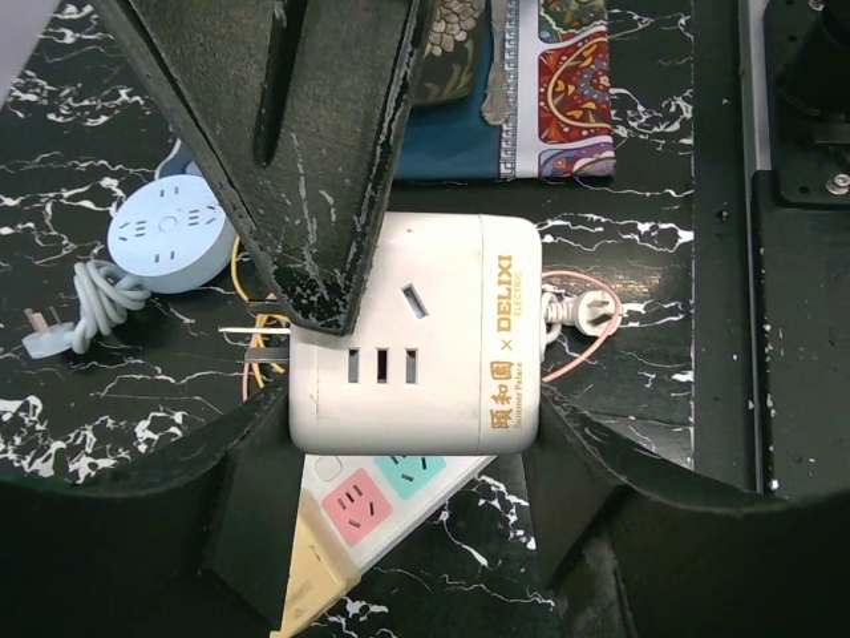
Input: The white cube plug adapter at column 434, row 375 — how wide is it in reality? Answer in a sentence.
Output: Width-wise, the white cube plug adapter at column 434, row 375 comes in at 5.5 cm.
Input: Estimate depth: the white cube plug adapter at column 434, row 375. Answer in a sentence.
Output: The white cube plug adapter at column 434, row 375 has a depth from the camera of 11.4 cm.
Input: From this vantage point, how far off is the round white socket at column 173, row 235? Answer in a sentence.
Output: The round white socket at column 173, row 235 lies at roughly 41.3 cm from the camera.
